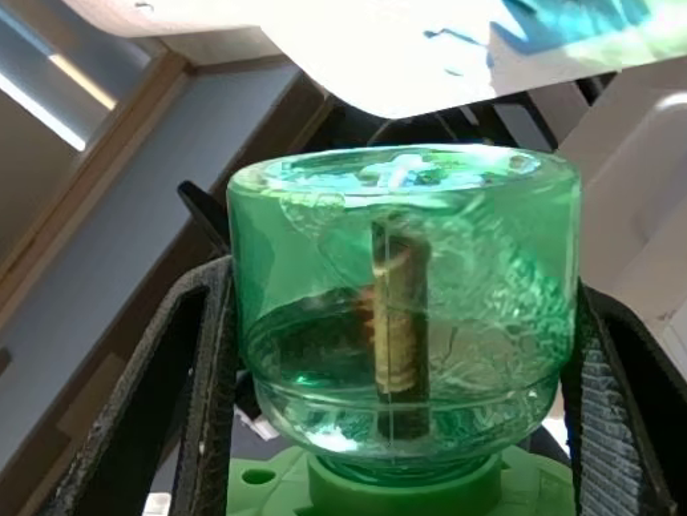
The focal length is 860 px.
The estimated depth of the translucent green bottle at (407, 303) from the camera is 11 centimeters.
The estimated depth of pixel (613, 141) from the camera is 47 centimeters.
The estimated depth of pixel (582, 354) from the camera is 12 centimeters.
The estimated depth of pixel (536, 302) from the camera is 11 centimeters.
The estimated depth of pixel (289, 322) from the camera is 11 centimeters.
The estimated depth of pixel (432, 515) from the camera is 12 centimeters.
